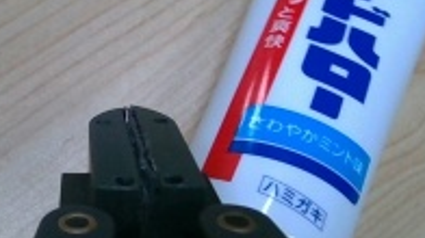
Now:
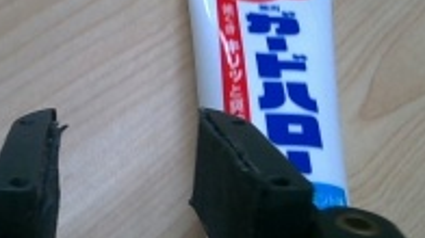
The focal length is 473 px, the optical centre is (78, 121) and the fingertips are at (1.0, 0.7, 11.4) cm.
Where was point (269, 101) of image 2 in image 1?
[322, 34]
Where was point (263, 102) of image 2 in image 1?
[313, 33]
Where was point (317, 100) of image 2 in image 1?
[381, 58]
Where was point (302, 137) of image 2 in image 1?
[344, 82]
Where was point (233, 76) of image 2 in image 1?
out of view
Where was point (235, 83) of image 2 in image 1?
[290, 5]
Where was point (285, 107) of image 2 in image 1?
[338, 47]
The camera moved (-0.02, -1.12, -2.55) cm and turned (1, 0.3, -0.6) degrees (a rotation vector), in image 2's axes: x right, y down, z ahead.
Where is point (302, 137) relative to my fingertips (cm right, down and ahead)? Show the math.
In image 1: (344, 82)
Lens distortion: small
With the camera's turn undone = (344, 82) rotated by (-1, -0.3, 0.6) degrees = (341, 93)
Disparity in y = 93 - 137 = -44 px
Pixels from centre = 93 - 121 = -28 px
Depth = (focal length * move down - pixels from centre * move ahead) / disparity = (473 * (-1.12) - (-28) * (-2.55)) / (-44) = (-529.76 - 71.4) / (-44) = -601.16 / (-44) = 13.7 cm
Right of the camera = (x - centre x) * depth / focal length = (302 - 78) * 13.7 / 473 = 6.5 cm
Down from the camera = (y - centre y) * depth / focal length = (137 - 121) * 13.7 / 473 = 0.5 cm
Offset = (right, down, depth) - fingertips = (6.5, 0.5, 13.7) - (1.0, 0.7, 11.4) = (5.5, -0.2, 2.3) cm
Is that point where the fingertips would close? no
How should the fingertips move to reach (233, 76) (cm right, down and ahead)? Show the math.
In image 1: out of view, so can't triangulate
Depth by eye: about 15.1 cm
Right of the camera = (x - centre x) * depth / focal length = (233 - 78) * 15.1 / 473 = 4.9 cm
Down from the camera = (y - centre y) * depth / focal length = (76 - 121) * 15.1 / 473 = -1.4 cm
Offset = (right, down, depth) - fingertips = (4.9, -1.4, 15.1) - (1.0, 0.7, 11.4) = (3.9, -2.1, 3.7) cm
Is that point where the fingertips would close? no
